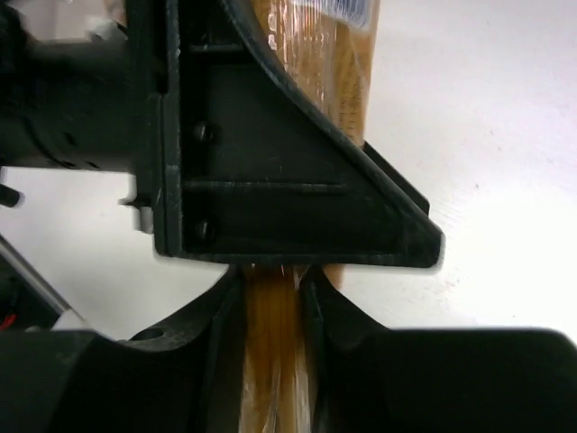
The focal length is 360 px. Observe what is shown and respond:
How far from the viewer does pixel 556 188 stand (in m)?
0.317

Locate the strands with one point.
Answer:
[271, 343]

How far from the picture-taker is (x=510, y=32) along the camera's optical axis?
14.98 inches

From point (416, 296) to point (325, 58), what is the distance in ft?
0.877

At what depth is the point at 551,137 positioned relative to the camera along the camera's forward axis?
1.091 feet

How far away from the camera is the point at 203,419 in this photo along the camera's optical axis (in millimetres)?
68

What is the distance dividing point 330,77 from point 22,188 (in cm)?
62.5

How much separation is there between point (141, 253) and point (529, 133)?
44.7 cm

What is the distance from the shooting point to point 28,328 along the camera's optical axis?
0.451m

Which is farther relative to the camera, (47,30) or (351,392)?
(47,30)

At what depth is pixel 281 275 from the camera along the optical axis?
12.0 cm

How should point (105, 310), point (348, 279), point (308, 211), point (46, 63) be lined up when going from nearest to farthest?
point (308, 211), point (46, 63), point (348, 279), point (105, 310)

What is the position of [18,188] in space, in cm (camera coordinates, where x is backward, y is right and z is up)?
(-56.2, -43.4, 5.0)

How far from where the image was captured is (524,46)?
371 millimetres

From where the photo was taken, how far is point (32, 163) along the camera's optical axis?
155 mm

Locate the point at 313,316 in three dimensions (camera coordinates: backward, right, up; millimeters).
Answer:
(-87, 6, -24)

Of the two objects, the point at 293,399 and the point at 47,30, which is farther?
the point at 47,30

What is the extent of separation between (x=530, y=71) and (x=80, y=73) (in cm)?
40.9
